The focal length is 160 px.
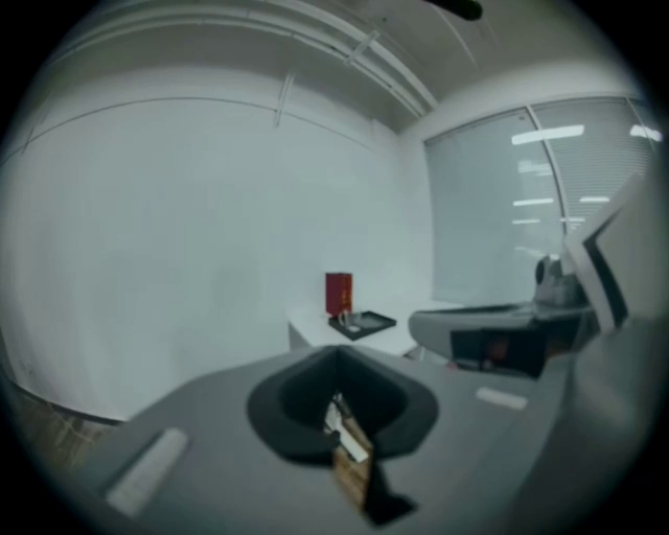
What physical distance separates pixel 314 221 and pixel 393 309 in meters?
0.82

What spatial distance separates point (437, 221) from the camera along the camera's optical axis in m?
1.25

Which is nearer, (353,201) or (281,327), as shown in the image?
(281,327)

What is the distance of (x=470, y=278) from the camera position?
3.383ft

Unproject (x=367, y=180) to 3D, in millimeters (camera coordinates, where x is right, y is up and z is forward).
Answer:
(271, 738, 1214)

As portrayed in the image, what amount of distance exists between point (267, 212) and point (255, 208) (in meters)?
0.07

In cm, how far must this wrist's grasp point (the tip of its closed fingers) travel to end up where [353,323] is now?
63.4

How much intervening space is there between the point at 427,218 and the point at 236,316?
1674 millimetres

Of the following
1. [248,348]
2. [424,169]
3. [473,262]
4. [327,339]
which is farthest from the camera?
[424,169]

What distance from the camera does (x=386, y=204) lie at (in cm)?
134.0

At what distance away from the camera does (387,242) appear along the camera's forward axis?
1.35 m

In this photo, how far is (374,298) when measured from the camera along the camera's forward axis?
1288 millimetres

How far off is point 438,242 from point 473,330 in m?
1.48

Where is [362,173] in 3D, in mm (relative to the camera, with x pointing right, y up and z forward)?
(223, 777, 1183)

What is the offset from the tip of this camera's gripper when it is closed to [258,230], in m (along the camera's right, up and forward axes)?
(-0.426, 0.258, 0.691)

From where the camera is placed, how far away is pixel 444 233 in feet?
3.96

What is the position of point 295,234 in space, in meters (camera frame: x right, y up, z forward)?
(-0.238, 0.198, 0.914)

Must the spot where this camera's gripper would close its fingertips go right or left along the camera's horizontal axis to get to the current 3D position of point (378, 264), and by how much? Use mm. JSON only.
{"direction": "right", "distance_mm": 360}

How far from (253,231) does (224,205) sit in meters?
0.21

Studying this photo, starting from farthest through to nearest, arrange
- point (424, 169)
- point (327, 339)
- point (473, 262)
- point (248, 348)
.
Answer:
point (424, 169) → point (473, 262) → point (248, 348) → point (327, 339)

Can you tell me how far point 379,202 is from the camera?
1297 mm

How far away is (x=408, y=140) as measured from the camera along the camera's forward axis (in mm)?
1399

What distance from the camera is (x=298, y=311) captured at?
3.081ft

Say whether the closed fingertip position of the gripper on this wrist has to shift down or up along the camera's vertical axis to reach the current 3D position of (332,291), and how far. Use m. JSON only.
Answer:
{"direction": "down", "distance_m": 0.088}

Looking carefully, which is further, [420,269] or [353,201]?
[420,269]

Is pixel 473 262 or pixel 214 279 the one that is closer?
pixel 214 279

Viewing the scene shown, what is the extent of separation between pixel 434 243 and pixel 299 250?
3.869 feet
